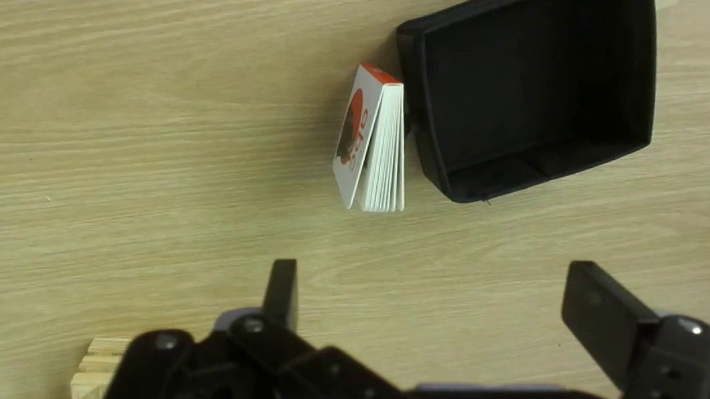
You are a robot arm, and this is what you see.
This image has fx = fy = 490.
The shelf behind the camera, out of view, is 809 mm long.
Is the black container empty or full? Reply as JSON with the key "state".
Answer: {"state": "empty"}
Camera-wise, the spot at pixel (x=115, y=262) or the cover at pixel (x=358, y=135), which is closer? Tell me briefly.
Answer: The cover at pixel (x=358, y=135), I think.
Farther one, the spot at pixel (x=504, y=243) or the pages at pixel (x=387, y=151)? Tell me briefly.
Answer: The spot at pixel (x=504, y=243) is the more distant one.
Roughly how far is the pages at pixel (x=387, y=151) from the cover at pixel (x=358, y=135) in the actual scene? Tell me briefly.
Answer: It comes to 30mm.
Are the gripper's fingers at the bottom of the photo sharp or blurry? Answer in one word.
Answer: Blurry
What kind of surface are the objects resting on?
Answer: A light wood-grain surface
Is the spot at pixel (x=64, y=185) more than 200mm from where the picture was taken?
Answer: Yes.
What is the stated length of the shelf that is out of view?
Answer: 809 mm
